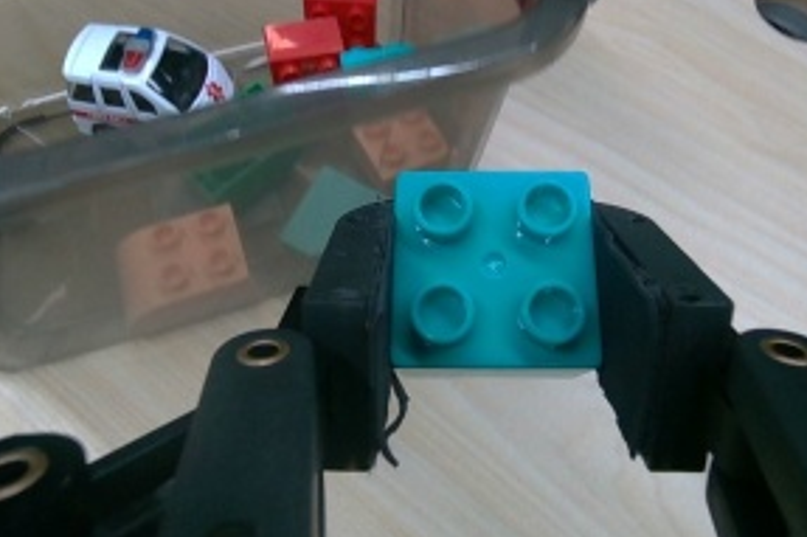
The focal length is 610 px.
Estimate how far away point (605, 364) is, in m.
0.088
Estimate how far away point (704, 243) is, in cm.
26.0
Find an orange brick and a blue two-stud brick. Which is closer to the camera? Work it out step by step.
Orange brick: pixel (178, 260), depth ~ 17.8 cm
Blue two-stud brick: pixel (493, 265), depth ~ 9.5 cm
Compare the depths: 9.5 < 17.8
Answer: blue two-stud brick
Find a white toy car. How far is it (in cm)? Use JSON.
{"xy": [141, 77], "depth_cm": 23.3}
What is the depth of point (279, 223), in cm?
18.2
